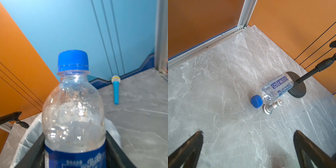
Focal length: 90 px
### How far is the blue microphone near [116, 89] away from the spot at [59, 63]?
Approximately 51.7 centimeters.

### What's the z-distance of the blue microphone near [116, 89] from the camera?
I'd estimate 56.0 centimeters.

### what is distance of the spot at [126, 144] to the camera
Roughly 40.3 centimeters.

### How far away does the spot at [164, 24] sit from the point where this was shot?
Its depth is about 45.4 centimeters.

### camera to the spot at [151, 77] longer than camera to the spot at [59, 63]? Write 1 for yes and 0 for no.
1

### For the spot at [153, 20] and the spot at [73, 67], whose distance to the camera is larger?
The more distant is the spot at [153, 20].

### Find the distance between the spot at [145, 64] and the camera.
About 60.6 centimeters from the camera.

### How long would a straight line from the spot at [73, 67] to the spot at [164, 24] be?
Approximately 57.6 centimeters.

